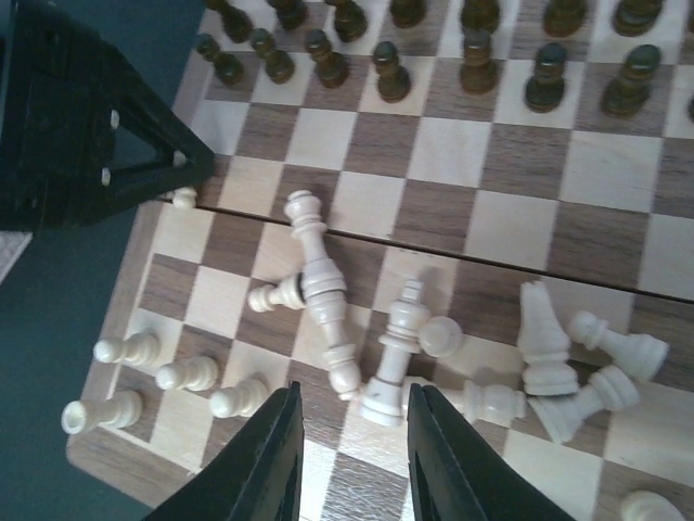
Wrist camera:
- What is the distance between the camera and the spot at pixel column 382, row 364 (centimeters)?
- 16.1 cm
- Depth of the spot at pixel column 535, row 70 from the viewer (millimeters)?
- 154 mm
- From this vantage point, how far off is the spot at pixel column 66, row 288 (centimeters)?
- 27.4 cm
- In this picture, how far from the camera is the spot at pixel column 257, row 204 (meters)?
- 0.207 m
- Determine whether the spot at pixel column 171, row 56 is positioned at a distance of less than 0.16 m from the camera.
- No
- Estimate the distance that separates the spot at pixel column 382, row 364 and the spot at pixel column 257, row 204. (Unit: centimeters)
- 9.9 cm
